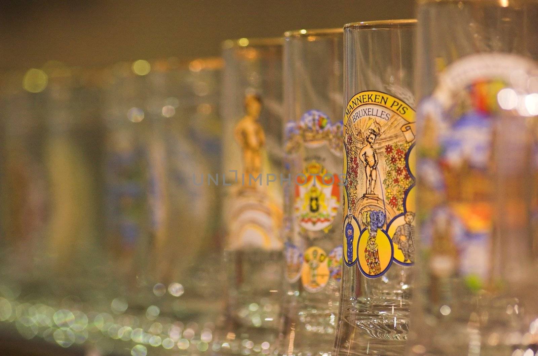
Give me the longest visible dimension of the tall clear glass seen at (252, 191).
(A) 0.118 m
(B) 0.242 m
(A)
